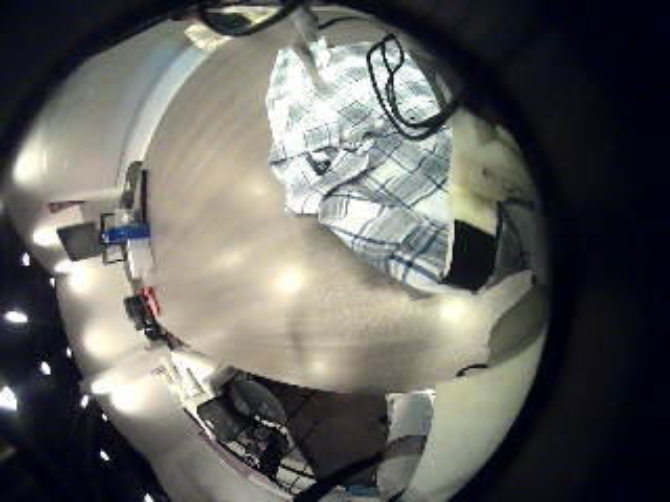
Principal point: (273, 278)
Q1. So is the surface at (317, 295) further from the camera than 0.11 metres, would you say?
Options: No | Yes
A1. Yes

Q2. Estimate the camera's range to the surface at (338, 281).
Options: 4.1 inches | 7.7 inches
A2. 7.7 inches

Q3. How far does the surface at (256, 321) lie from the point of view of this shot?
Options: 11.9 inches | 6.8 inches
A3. 11.9 inches

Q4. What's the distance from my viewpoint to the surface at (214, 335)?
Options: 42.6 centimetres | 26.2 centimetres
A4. 42.6 centimetres

